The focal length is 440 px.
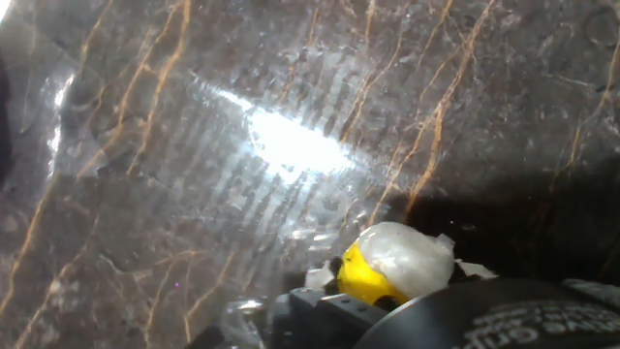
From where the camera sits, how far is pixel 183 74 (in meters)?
0.234

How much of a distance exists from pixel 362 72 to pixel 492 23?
7.0 centimetres

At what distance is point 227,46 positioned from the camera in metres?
0.233

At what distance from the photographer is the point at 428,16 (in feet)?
0.746

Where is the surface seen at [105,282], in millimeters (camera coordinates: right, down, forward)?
(-114, 57, 237)

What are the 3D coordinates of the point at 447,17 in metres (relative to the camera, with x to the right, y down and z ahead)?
(0.067, -0.082, 0.227)

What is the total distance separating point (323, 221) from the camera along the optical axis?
0.756ft

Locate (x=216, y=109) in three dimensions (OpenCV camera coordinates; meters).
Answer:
(-0.053, -0.036, 0.233)

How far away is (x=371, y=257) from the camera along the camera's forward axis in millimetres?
171

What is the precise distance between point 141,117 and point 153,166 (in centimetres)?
2.7

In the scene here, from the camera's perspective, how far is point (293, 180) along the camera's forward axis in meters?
0.231

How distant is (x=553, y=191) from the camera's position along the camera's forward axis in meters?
0.224

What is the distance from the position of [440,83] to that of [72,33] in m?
0.198

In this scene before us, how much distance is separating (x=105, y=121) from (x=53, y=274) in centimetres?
8.8

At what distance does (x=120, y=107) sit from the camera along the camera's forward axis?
9.29 inches

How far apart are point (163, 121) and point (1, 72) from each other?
95mm

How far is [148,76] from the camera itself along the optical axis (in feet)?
0.771

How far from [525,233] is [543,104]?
0.217 feet
